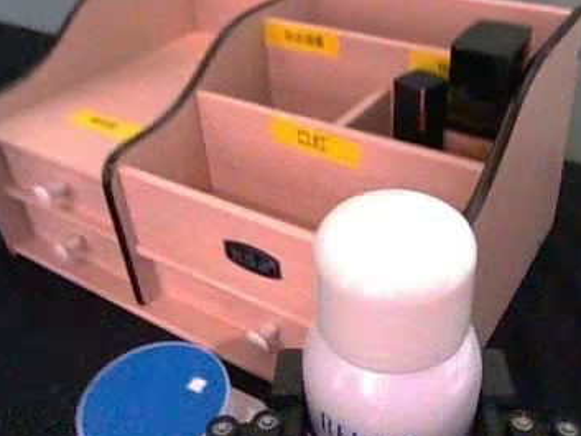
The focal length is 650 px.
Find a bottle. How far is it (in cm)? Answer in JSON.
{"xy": [390, 359], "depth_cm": 12.7}
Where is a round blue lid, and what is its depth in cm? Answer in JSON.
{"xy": [153, 400], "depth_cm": 23.4}
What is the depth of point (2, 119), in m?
0.362
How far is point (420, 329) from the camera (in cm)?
12.4
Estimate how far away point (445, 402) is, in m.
0.134
